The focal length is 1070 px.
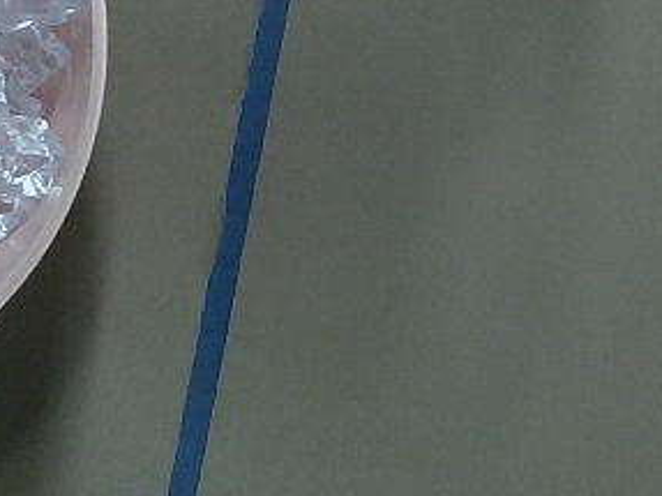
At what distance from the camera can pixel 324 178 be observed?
1.221 ft

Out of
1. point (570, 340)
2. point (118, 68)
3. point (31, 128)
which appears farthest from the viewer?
point (570, 340)

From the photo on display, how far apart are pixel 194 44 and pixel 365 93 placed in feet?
0.20

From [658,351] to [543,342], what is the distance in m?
0.04

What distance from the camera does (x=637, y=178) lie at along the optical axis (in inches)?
15.02

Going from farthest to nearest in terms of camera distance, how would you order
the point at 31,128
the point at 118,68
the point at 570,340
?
the point at 570,340 > the point at 118,68 > the point at 31,128

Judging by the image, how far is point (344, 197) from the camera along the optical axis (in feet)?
1.23

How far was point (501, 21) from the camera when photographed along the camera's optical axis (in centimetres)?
37.2

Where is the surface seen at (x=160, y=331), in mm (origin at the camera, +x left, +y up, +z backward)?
(60, -29, -372)

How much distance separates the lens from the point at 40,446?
372mm

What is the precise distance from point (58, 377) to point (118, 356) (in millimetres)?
22

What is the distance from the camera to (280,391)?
0.38m

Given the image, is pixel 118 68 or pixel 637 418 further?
pixel 637 418

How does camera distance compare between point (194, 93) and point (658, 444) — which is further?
point (658, 444)

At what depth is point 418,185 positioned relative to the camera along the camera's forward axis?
375 mm

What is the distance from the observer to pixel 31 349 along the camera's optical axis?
0.37m

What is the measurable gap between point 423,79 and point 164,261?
0.11 m

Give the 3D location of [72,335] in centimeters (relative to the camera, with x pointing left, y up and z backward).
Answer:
(9.0, -3.1, -37.0)

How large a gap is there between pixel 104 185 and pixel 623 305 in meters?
0.18

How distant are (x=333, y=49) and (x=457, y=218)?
73mm

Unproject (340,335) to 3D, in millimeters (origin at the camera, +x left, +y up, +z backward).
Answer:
(-3, -30, -378)

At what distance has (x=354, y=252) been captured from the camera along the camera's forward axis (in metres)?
0.38

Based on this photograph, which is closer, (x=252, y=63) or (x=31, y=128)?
(x=31, y=128)
